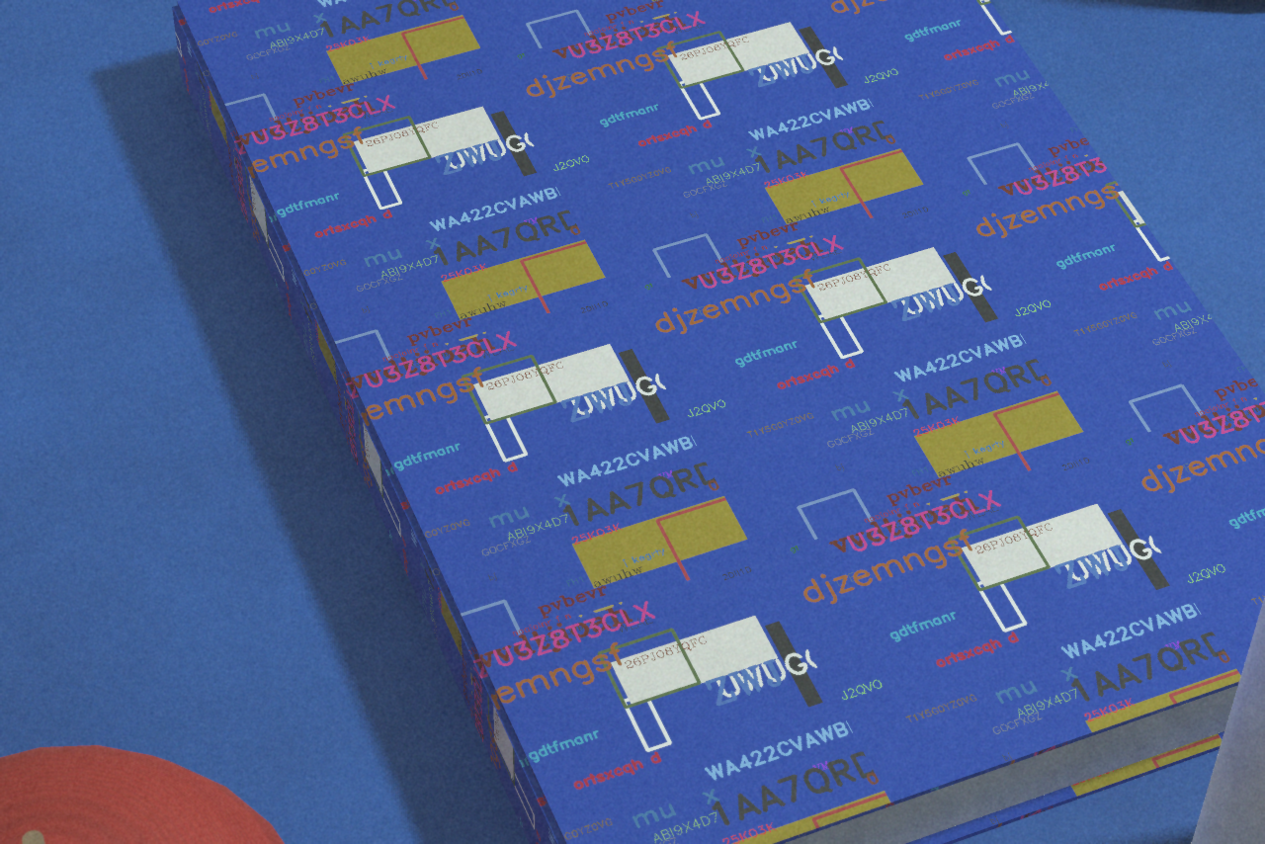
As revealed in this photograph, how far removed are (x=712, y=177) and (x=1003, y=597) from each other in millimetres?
94

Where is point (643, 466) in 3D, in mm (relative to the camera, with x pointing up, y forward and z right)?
(-7, 470, 2)

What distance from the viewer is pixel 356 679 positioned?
46.6 cm

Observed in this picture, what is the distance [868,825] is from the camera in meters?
0.44

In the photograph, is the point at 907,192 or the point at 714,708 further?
the point at 907,192

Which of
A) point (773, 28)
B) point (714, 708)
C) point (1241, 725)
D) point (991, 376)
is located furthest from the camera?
point (773, 28)

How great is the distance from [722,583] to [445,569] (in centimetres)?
4.1

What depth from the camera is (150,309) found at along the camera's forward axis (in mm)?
512

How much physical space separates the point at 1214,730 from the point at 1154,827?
0.02 m

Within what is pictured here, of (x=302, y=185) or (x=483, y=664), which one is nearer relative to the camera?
(x=483, y=664)

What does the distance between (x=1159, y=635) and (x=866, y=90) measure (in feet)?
0.39

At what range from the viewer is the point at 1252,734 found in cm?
37.3

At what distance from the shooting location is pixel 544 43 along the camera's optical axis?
20.78 inches

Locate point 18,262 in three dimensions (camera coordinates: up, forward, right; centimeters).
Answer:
(2.6, 51.8, -10.2)

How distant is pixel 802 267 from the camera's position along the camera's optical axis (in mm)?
497

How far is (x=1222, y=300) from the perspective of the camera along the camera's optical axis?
51.7cm

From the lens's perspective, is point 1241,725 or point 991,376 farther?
point 991,376

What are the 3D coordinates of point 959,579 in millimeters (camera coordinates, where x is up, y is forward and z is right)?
(-23, 458, 48)

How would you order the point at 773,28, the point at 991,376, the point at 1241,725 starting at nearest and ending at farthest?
the point at 1241,725
the point at 991,376
the point at 773,28

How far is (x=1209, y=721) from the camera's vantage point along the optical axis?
457 millimetres

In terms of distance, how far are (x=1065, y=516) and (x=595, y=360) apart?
7.6 cm

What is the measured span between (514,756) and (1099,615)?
8.8cm

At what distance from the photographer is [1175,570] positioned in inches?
18.09
